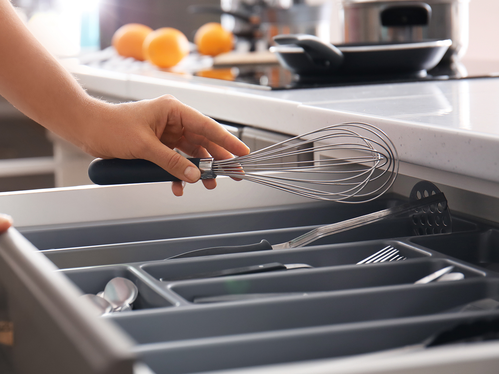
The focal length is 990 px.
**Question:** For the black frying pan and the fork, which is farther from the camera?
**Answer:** the black frying pan

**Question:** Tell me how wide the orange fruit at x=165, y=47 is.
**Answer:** 78 mm

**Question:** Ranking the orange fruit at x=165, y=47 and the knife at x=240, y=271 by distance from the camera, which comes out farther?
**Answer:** the orange fruit

